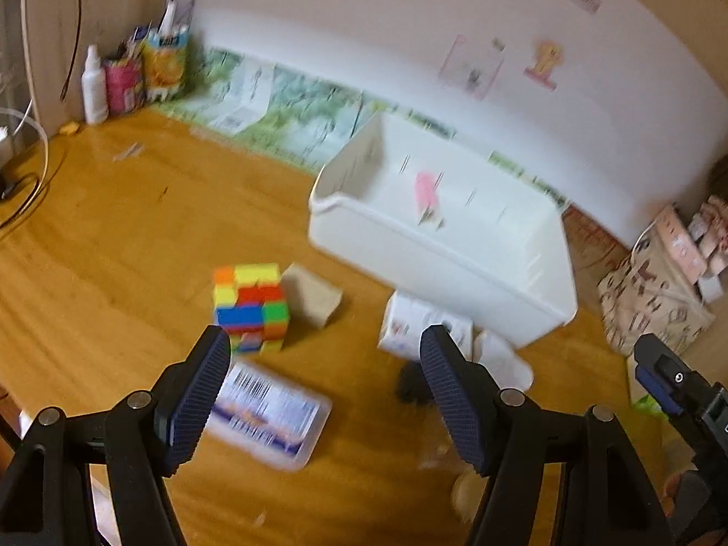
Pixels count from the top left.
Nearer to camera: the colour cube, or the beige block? colour cube
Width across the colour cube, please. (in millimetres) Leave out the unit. 57
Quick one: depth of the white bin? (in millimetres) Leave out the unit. 301
